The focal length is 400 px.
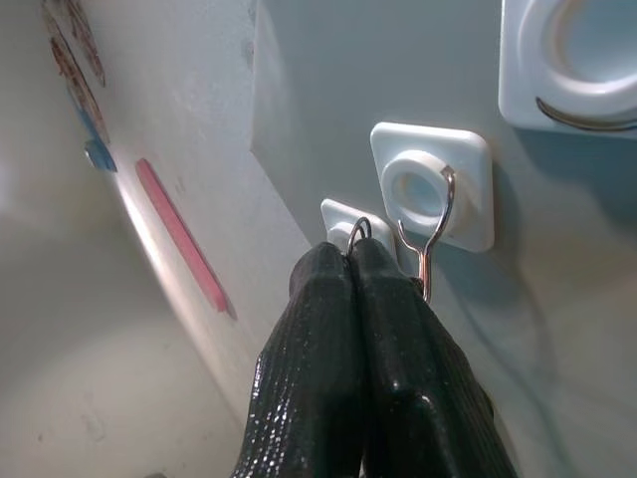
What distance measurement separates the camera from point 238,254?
39.2 cm

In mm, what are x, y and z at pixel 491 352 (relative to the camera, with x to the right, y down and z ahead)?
(58, 38, 134)

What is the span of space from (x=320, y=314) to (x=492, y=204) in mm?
63

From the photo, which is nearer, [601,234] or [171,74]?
[601,234]

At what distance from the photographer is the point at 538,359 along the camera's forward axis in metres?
0.118

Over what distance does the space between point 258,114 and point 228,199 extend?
0.140 m

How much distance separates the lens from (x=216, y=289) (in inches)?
22.97

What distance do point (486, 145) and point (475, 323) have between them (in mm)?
63

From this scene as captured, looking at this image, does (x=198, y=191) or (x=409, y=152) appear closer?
(x=409, y=152)

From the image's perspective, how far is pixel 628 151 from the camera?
7.6 cm

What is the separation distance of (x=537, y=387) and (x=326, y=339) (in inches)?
3.73

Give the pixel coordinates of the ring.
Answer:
(355, 231)

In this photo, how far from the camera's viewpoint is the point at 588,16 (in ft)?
0.210

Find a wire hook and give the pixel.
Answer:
(444, 216)

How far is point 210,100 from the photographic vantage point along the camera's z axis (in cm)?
27.1

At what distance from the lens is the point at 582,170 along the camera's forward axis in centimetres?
8.3

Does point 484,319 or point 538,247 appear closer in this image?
point 538,247

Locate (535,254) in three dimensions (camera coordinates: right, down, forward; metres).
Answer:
(0.056, 0.004, 0.103)

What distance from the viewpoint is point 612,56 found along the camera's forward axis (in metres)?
0.064
